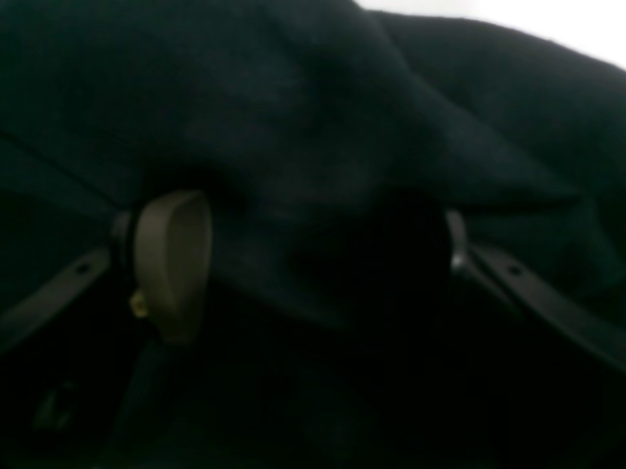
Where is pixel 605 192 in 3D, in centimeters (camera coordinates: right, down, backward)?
(8.2, -1.2, -10.3)

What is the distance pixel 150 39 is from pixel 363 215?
8.2 centimetres

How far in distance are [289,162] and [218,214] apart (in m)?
0.029

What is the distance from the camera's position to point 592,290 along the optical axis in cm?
10.7

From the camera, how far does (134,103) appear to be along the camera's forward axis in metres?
0.107

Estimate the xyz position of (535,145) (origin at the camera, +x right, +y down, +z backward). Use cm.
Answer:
(6.3, -2.5, -10.3)

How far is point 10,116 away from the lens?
0.373 feet

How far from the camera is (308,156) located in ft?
0.350

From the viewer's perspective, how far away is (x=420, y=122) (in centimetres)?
10.0

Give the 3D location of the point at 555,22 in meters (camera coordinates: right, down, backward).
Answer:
(0.086, -0.076, -0.129)

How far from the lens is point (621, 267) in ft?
0.347

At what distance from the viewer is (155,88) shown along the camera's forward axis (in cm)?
10.5

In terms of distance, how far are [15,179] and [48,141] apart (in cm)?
1.8

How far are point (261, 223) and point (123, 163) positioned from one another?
4.8 centimetres

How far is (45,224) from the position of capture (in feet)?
0.390

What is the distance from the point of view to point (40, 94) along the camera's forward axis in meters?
0.111

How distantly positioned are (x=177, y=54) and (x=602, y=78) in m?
0.119
